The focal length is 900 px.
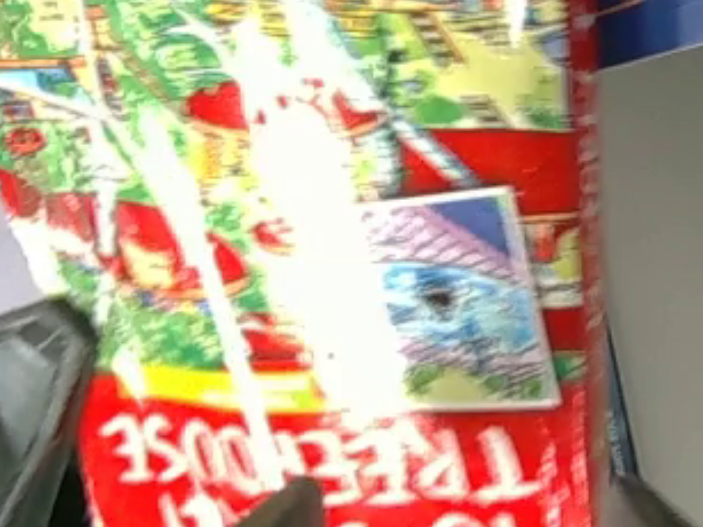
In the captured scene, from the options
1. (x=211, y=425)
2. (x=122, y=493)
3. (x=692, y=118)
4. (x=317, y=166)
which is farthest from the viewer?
(x=692, y=118)

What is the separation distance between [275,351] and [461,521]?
0.153 feet

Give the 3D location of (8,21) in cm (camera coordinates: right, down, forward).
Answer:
(-6.3, -4.5, 18.6)

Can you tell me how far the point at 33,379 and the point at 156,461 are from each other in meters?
0.035

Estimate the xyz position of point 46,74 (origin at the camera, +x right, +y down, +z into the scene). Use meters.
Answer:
(-0.057, -0.035, 0.185)

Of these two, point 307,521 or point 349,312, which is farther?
point 349,312

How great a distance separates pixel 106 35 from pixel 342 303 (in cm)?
6.5

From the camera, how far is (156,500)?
205 mm

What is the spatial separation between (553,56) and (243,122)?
0.057 metres

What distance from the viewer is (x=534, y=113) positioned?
135 mm

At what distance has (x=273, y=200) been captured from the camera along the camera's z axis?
0.163 metres

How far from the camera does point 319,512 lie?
0.459 feet

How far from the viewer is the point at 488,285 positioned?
145 mm

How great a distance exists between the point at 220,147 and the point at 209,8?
2.3cm

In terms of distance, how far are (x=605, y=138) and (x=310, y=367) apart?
218 mm

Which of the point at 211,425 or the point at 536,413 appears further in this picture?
the point at 211,425

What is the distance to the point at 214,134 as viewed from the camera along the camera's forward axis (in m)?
0.167

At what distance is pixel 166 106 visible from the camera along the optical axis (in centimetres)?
17.1

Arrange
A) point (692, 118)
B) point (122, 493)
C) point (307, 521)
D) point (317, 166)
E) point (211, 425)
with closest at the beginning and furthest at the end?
point (307, 521), point (317, 166), point (211, 425), point (122, 493), point (692, 118)

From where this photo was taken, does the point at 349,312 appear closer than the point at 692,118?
Yes

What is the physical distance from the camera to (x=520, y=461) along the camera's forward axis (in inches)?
5.90

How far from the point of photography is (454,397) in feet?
0.501

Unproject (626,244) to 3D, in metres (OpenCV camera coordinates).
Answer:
(0.110, -0.008, 0.352)
